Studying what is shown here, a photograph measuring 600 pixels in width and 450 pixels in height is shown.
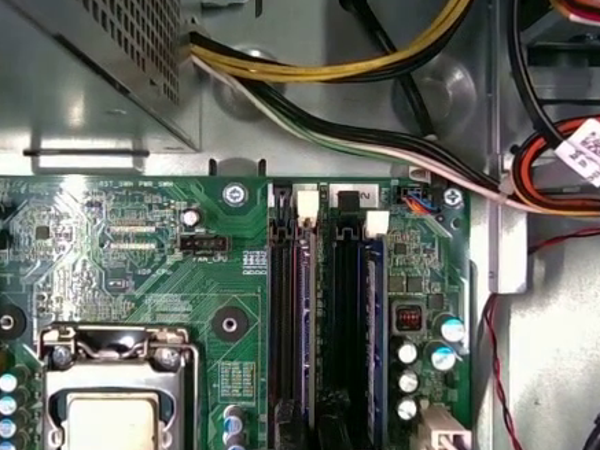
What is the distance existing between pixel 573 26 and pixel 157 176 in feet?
0.47

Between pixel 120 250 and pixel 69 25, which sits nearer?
pixel 69 25

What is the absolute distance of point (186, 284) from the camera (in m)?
0.18

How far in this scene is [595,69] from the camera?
0.626 ft

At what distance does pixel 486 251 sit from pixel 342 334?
63 millimetres

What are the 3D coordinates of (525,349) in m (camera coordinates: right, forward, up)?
(0.081, 0.200, -0.045)

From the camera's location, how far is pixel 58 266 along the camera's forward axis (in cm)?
18.0

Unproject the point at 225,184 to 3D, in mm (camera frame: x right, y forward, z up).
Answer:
(-25, 182, 14)

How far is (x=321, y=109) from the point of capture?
18.8 cm

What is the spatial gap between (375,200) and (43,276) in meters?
0.11

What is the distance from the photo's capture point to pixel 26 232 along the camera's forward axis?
0.588 ft

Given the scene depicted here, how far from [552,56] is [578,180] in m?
0.07

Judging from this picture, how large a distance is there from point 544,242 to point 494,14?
0.08 metres

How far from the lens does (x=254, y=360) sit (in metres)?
0.18

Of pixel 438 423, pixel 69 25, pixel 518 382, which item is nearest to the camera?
pixel 69 25

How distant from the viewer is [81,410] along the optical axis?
0.17 metres

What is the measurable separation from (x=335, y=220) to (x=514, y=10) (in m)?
0.08

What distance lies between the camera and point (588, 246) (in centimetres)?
20.1

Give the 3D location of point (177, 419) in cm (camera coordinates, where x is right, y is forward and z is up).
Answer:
(-4.0, 17.7, -6.3)

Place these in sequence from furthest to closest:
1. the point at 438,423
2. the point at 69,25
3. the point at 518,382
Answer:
the point at 518,382 → the point at 438,423 → the point at 69,25

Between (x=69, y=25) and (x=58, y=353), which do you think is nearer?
(x=69, y=25)

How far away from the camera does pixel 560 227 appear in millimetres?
199
